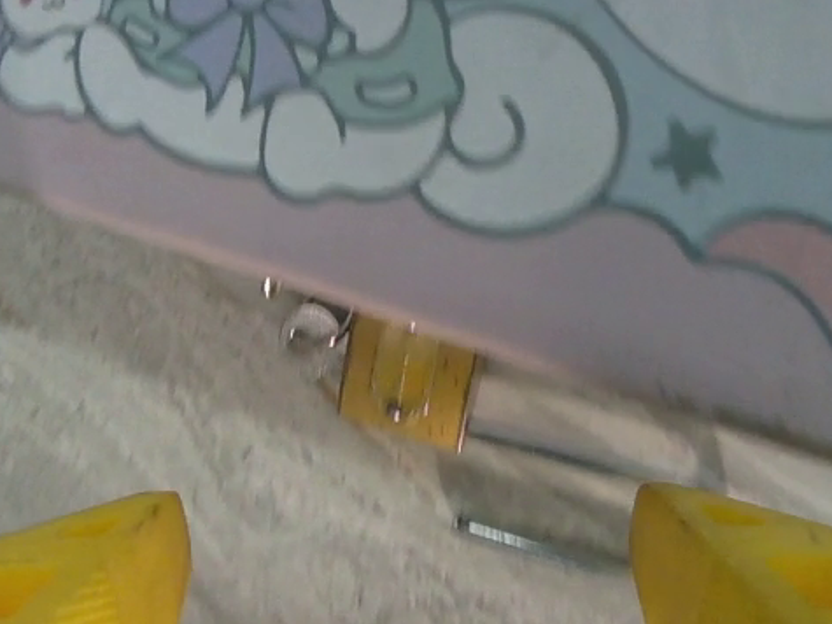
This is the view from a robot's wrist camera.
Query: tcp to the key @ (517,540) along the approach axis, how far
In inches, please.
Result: 1.2
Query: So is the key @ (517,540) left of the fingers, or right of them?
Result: right
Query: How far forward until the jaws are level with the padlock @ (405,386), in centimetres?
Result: 4.1
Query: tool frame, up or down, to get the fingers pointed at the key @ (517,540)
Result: down
